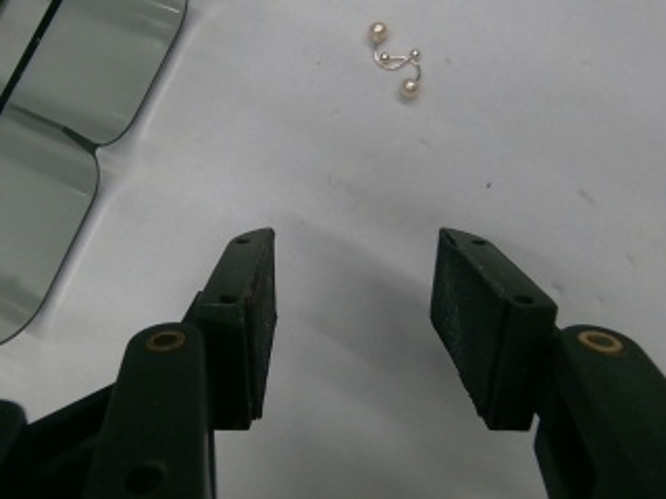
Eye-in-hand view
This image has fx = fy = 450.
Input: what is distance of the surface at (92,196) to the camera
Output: ~13.2cm.
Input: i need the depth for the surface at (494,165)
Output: ~13.0cm.
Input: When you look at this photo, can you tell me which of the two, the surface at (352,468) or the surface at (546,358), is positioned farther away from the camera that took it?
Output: The surface at (352,468).
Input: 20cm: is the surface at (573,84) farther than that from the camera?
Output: No.
